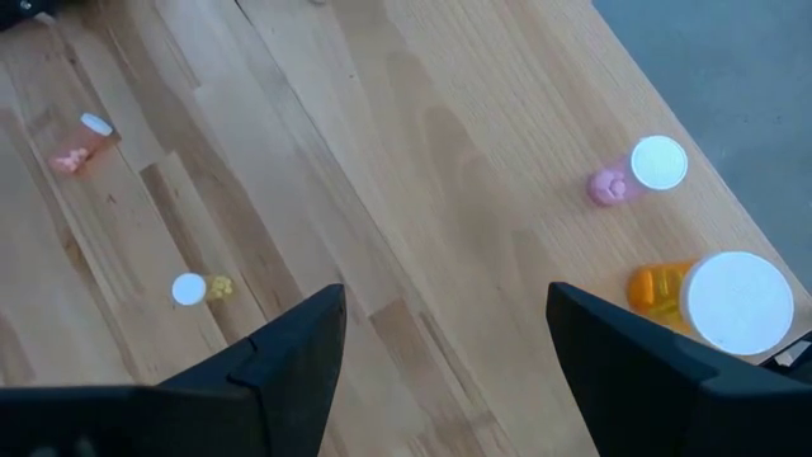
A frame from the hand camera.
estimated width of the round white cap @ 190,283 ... 1.1 inches
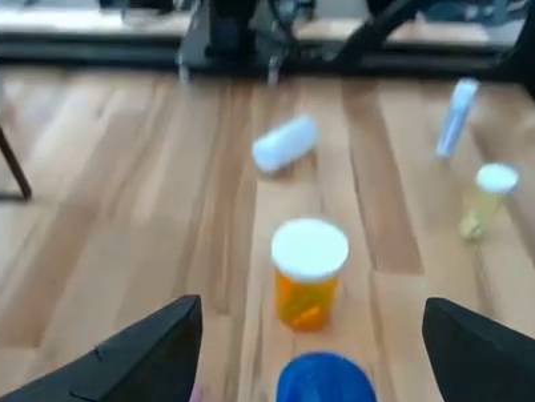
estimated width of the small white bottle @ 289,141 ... 1.4 inches
